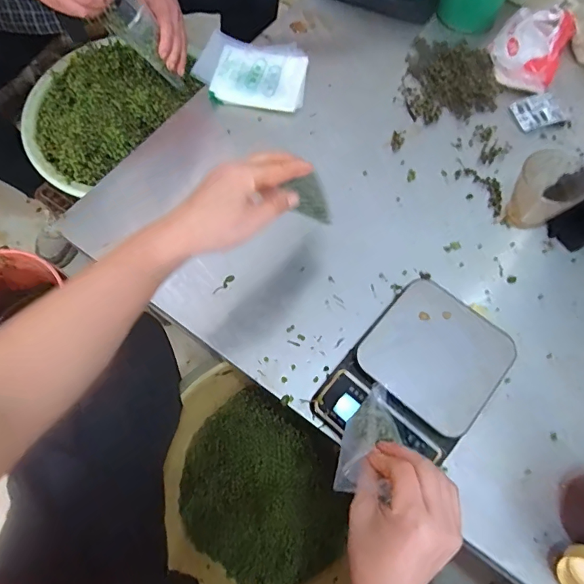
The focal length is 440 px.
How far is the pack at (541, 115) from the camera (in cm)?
70.1
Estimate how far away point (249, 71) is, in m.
0.71
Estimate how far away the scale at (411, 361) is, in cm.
52.2
